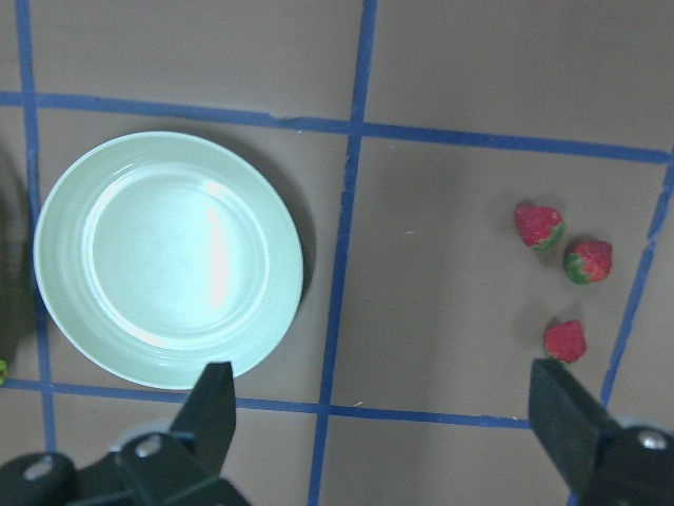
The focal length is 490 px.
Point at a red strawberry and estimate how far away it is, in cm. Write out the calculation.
Location: (541, 226)
Opposite edges: (537, 250), (541, 207)
Size in pixels = √((541 - 537)² + (250 - 207)²) = 43 px
Actual size ≈ 3.1 cm
Depth = focal length × actual size / size in pixels = 490 × 3.1 / 43 = 35.3 cm
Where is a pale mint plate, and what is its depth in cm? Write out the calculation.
Location: (166, 252)
Opposite edges: (41, 292), (294, 225)
Size in pixels = √((294 - 41)² + (292 - 225)²) = 262 px
Actual size ≈ 19.3 cm
Depth = focal length × actual size / size in pixels = 490 × 19.3 / 262 = 36.1 cm
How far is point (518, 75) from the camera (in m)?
0.347
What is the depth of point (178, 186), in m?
0.361
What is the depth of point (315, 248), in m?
0.383
